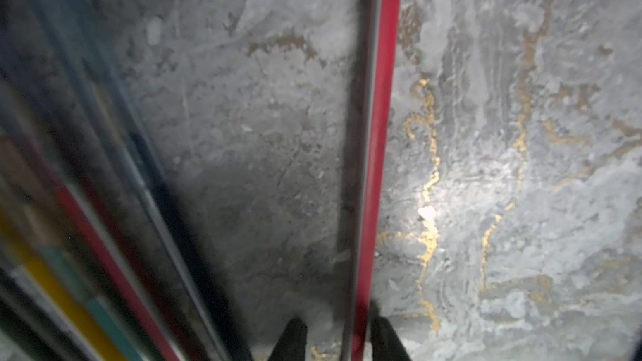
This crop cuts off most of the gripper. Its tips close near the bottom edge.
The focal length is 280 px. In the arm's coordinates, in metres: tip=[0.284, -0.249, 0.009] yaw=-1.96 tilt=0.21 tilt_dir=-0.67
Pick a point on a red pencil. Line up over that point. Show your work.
Red pencil: at (373, 160)
Going straight down, the gripper lands at: (341, 336)
Gap right in the picture ≈ 0.008 m
Gap up in the picture ≈ 0.059 m
Picture right, in the arm's axes = (cos(yaw), sin(yaw)) = (cos(-1.96), sin(-1.96)) = (-0.379, -0.925)
Picture up, in the arm's axes = (-sin(yaw), cos(yaw)) = (0.925, -0.379)
Move = gap right * picture right + gap up * picture up = 0.008 * (-0.379, -0.925) + 0.059 * (0.925, -0.379) = (0.052, -0.030) m
New position = tip + move = (0.284, -0.249) + (0.052, -0.030) = (0.336, -0.279) m
Length of the move = sqrt(0.052^2 + (-0.030)^2) = 0.060 m
Already lined up (within 0.02 m)? 0.060 >= 0.02, so no
